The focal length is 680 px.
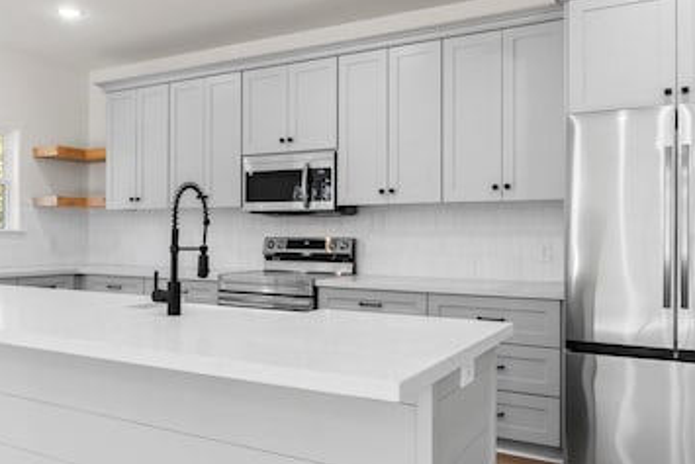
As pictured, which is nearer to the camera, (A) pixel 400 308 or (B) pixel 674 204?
(B) pixel 674 204

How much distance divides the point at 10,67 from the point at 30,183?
0.94m

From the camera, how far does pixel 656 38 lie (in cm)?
317

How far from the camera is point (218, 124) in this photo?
4937 millimetres

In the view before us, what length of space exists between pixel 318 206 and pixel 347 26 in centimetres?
136

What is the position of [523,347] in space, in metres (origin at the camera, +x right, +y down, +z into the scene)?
(0.91, 0.61, 3.64)

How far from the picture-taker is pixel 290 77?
4.64m

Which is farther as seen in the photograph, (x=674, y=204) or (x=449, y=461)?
(x=674, y=204)

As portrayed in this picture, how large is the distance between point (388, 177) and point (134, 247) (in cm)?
263

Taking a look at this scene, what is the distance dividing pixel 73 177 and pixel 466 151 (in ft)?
11.8

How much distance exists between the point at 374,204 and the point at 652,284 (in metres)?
1.83

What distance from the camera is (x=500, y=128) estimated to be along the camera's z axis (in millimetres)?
3992

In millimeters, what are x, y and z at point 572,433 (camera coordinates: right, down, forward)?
(1043, 943, 3264)

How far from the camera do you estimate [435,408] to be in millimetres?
1707

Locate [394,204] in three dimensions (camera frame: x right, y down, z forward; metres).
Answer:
(0.30, -0.18, 4.45)

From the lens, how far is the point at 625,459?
315 cm

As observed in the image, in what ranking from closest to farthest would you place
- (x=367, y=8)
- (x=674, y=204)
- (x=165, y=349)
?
(x=165, y=349), (x=674, y=204), (x=367, y=8)

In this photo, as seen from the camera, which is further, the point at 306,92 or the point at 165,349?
the point at 306,92

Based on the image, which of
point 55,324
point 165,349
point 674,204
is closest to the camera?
point 165,349

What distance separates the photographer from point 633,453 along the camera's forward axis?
3136 mm

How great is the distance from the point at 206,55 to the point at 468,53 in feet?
7.71

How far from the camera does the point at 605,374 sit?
318 centimetres

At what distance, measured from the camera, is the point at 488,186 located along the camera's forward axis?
13.2 ft
